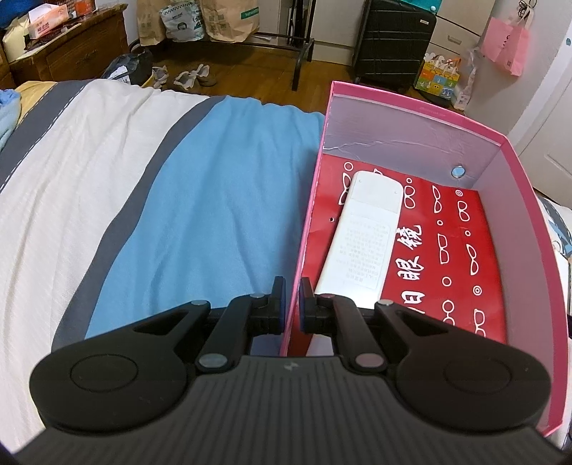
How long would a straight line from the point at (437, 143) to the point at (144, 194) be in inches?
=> 12.6 inches
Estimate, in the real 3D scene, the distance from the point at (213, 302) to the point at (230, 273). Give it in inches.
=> 1.2 inches
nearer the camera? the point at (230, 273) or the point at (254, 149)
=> the point at (230, 273)
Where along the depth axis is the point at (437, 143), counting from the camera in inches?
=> 9.7 inches
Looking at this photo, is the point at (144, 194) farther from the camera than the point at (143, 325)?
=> yes
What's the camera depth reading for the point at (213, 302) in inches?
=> 8.1 inches
